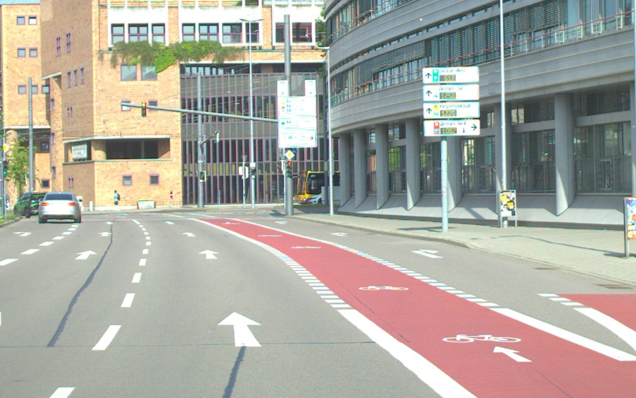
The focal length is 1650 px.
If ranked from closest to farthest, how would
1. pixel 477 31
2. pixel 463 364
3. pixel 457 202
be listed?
pixel 463 364
pixel 477 31
pixel 457 202

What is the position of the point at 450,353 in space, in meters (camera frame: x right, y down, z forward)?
(1.25, 1.45, 15.53)

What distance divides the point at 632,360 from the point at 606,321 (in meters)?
4.61

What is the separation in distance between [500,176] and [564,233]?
17.1m

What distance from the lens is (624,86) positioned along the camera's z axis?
50.5 metres

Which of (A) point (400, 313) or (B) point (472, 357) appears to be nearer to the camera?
(B) point (472, 357)

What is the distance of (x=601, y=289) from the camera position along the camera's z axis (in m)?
25.7

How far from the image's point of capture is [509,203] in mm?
60102

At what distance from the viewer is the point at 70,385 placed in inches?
508

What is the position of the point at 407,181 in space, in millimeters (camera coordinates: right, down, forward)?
(4176, -794, 76901)

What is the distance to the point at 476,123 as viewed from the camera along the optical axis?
53052mm

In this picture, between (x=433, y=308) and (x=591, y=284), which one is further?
(x=591, y=284)

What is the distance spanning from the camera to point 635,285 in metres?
27.2

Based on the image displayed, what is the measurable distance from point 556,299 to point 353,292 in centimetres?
339

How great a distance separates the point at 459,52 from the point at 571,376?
166ft

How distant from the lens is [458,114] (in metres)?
53.1

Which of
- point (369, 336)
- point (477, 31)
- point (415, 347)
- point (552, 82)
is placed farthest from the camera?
point (477, 31)

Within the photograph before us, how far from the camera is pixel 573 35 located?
169ft

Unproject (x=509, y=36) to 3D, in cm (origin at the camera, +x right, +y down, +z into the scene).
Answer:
(674, -566, 5768)

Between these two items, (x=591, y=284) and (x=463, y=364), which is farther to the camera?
(x=591, y=284)

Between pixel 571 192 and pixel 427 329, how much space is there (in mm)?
35264

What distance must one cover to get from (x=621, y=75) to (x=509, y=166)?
1143 cm

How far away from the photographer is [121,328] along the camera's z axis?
60.4 ft
